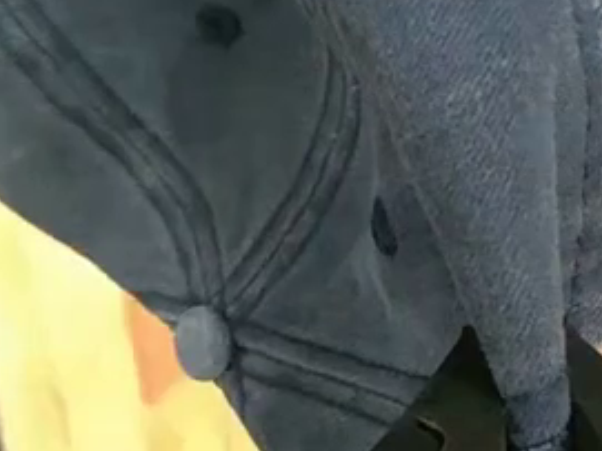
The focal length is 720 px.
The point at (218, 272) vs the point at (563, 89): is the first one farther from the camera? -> Yep
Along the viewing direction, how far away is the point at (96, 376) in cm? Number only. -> 36.6
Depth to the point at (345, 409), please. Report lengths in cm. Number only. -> 13.7
